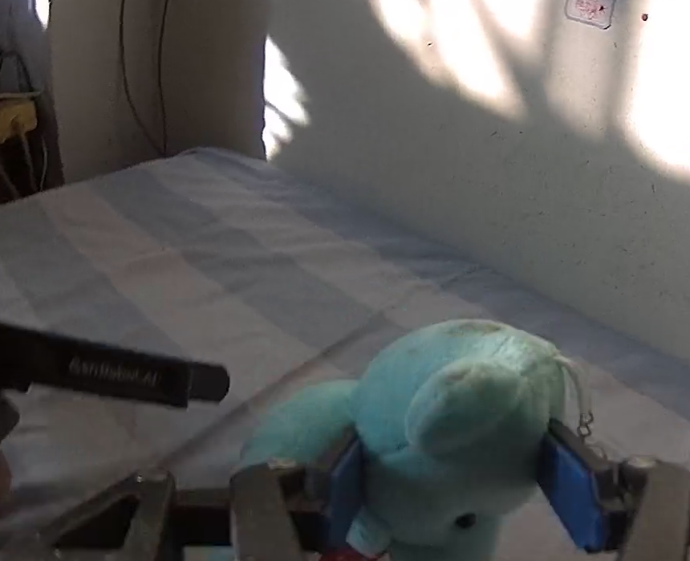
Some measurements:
(1) Point (503, 286) vs point (159, 99), which is nearer the lens?
Solution: point (503, 286)
(2) Depth comparison between point (463, 237) and point (72, 140): which is farther?
Solution: point (72, 140)
(3) For this image, determine the depth of point (148, 510).
Solution: 8 cm
(4) Would you say point (651, 16) sits under 10 cm away from the camera?
Solution: no
(5) Please tell me the depth of point (486, 139) as seen from the camera.
Solution: 42 cm
(6) Tell me how far it is between point (651, 16) and point (503, 286).
Solution: 20 cm
